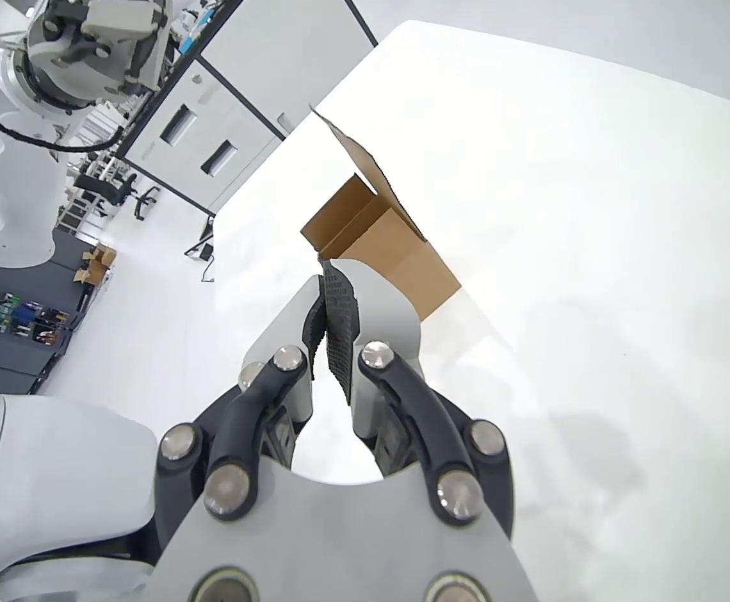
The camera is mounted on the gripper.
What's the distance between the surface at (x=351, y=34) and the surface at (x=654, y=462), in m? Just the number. 0.931
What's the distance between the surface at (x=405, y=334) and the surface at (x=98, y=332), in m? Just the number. 4.250
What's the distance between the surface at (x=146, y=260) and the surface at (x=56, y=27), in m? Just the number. 3.676
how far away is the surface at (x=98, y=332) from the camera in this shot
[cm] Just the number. 316.5
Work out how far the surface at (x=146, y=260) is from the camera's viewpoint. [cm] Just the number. 312.7
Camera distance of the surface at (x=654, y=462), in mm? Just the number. 170
